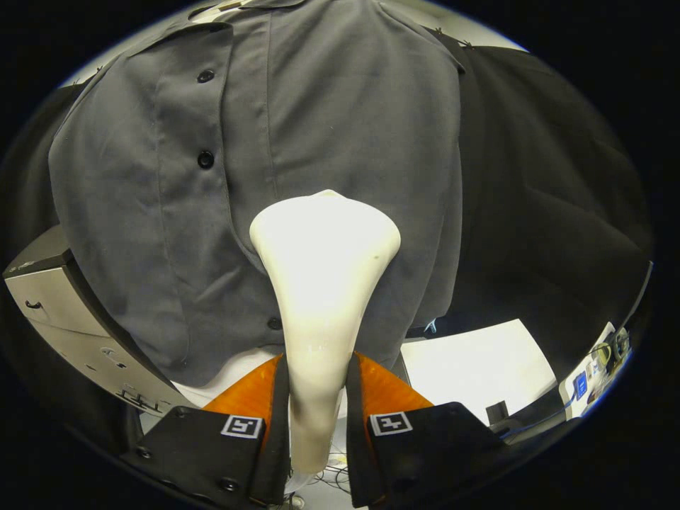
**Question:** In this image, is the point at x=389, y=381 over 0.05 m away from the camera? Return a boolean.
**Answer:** true

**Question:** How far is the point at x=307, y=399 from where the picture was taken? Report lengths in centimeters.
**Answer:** 10.8 cm

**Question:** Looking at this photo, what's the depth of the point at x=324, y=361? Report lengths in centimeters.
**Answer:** 11.7 cm

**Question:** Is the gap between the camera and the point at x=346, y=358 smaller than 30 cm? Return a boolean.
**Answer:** true

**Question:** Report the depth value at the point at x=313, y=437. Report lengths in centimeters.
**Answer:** 10.5 cm

